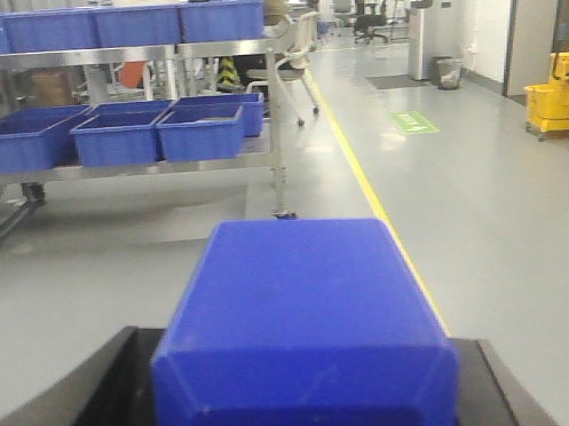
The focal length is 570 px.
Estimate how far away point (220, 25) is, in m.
2.351
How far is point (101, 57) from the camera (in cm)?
235.6
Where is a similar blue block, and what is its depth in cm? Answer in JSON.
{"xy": [302, 288], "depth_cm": 9.5}
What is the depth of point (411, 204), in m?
2.926
